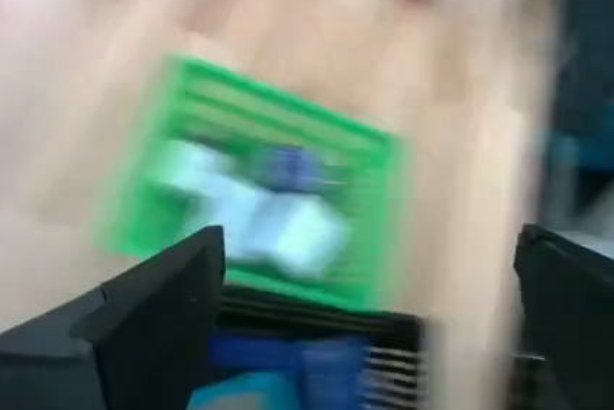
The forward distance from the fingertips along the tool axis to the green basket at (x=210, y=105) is 18.7 centimeters.
